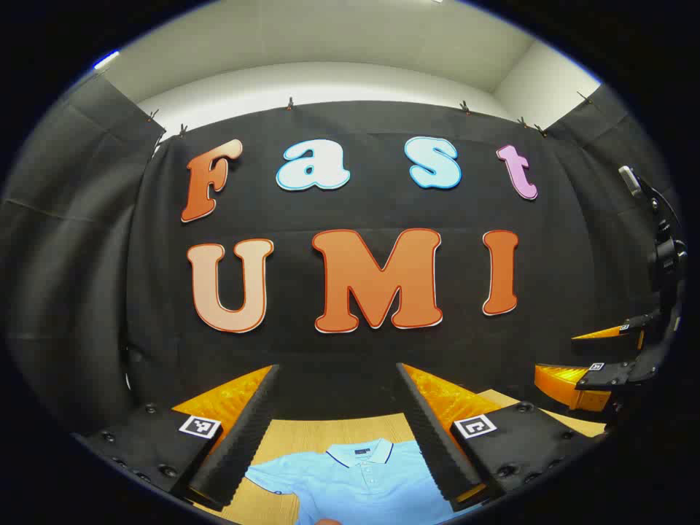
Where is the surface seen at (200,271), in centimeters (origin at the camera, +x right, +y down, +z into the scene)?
(-48.1, 3.1, 64.3)

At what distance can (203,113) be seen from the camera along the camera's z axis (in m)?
0.89

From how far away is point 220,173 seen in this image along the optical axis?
2.438 ft

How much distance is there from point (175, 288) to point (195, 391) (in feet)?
1.45

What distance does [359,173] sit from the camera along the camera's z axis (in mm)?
731

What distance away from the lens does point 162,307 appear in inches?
24.91

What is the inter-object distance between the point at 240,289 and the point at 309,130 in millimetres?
746

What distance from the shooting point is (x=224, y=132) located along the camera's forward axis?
817 mm

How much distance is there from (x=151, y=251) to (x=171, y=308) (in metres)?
0.28

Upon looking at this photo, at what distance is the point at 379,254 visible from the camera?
0.66 meters

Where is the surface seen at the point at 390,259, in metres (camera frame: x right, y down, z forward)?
(0.114, -0.008, 0.648)

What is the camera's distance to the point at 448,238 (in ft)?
2.19

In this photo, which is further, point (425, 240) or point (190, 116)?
point (190, 116)

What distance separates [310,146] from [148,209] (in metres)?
0.76

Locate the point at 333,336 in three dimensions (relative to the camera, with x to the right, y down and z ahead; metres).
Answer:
(-0.045, 0.239, 0.632)

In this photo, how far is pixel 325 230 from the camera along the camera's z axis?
67.3cm

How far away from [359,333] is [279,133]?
0.91 meters

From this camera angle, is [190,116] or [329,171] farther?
[190,116]

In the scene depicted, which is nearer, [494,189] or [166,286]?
[166,286]

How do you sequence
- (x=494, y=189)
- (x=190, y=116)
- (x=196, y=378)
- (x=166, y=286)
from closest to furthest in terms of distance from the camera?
1. (x=196, y=378)
2. (x=166, y=286)
3. (x=494, y=189)
4. (x=190, y=116)

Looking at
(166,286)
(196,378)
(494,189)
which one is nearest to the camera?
(196,378)

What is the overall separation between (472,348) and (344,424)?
0.51 meters

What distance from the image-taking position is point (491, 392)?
0.64 m
